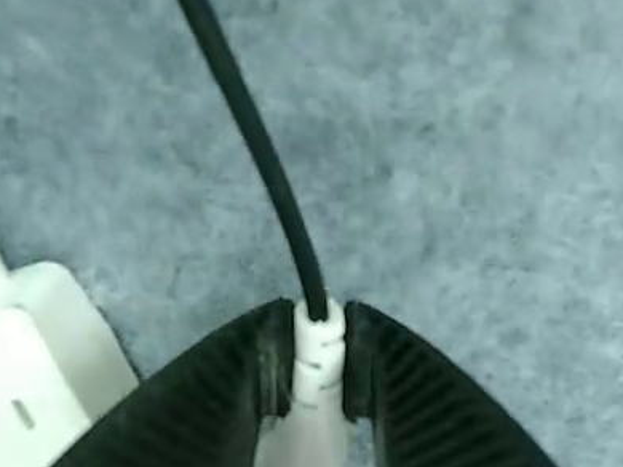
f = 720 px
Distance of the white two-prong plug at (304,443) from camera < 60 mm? Nope.
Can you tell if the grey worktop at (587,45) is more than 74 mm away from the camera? Yep.
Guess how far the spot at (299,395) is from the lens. 118 mm.
